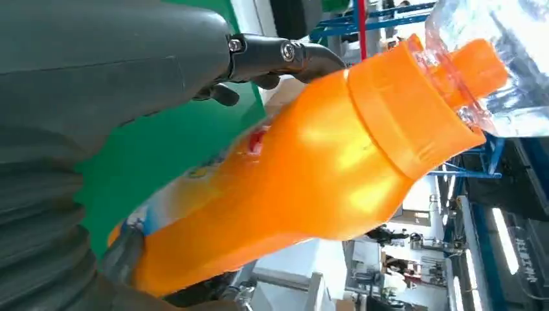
Would you say the spot at column 112, row 221 or the spot at column 223, row 140 is farther from the camera? -> Measured from the camera, the farther of the spot at column 112, row 221 and the spot at column 223, row 140 is the spot at column 223, row 140.
dist the spot at column 223, row 140 to the spot at column 112, row 221? A rough figure will do. -> The spot at column 112, row 221 lies at a distance from the spot at column 223, row 140 of about 29 cm.
